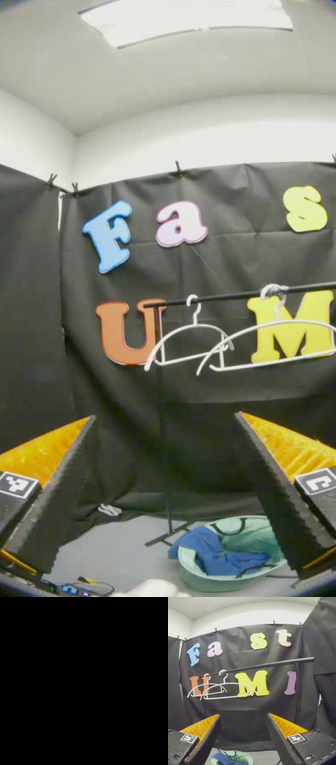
### So how far away from us is pixel (267,626) in this picture? Give it in millimeters.
About 1017 millimetres.

### I need to know if pixel (172,708) is closer than 2000 millimetres to the camera. Answer yes or no.
Yes.

### From the camera, how far is pixel (238,650)? Give it in millimeters.
I'd estimate 1038 millimetres.

